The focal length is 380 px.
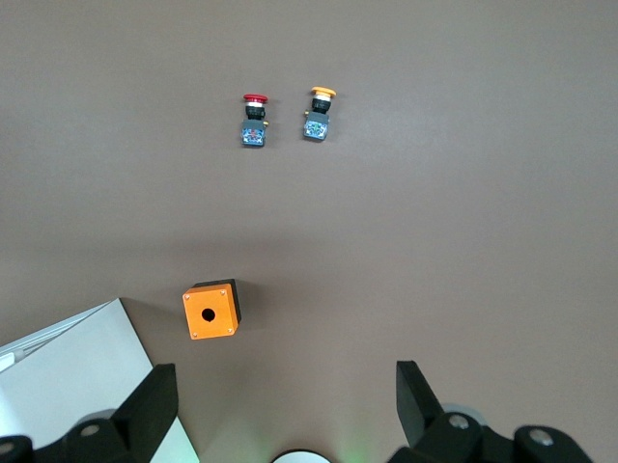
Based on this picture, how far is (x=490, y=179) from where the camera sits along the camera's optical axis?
2.036 ft

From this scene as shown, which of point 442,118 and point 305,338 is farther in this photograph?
point 305,338

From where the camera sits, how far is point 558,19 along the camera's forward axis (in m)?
0.58

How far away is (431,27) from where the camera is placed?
58.3cm

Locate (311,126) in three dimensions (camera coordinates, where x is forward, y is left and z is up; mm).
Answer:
(585, 0, 167)

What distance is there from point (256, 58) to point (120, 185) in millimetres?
311

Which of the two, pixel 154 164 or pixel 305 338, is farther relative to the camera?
pixel 305 338

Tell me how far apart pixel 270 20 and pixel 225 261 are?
1.311 feet

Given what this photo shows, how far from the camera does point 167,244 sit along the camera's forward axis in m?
0.65

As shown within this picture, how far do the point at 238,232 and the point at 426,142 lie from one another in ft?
1.15

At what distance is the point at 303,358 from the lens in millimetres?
677

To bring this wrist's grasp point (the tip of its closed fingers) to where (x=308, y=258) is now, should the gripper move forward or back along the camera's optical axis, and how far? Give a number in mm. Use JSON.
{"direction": "forward", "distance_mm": 483}

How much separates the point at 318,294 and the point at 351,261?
0.272 ft

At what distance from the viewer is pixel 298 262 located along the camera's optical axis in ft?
2.13

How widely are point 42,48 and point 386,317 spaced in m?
0.72

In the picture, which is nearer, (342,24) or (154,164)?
(342,24)

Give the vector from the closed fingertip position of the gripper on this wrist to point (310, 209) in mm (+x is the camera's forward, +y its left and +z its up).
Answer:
(469, -9, 99)

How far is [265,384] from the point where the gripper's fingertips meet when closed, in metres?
0.57

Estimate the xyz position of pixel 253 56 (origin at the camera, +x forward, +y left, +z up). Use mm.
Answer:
(594, 92, 282)

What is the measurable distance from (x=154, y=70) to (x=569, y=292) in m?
0.80

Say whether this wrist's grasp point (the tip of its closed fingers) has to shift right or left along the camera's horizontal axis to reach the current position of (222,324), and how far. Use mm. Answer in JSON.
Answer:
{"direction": "left", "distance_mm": 132}

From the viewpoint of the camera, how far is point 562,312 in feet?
2.15

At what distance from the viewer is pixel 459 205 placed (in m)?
0.63

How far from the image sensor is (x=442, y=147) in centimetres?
61.3

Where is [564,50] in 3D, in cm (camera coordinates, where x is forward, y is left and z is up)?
(58.6, -40.1, 28.9)
